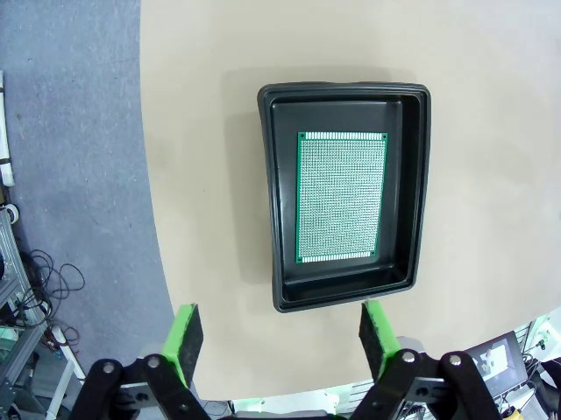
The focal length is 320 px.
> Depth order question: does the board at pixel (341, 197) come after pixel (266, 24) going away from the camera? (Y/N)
Y
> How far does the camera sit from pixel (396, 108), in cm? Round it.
25cm
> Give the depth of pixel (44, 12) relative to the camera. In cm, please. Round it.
75cm
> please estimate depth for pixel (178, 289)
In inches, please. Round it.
11in
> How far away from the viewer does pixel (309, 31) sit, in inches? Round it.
9in
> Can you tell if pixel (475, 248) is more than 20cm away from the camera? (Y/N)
Y
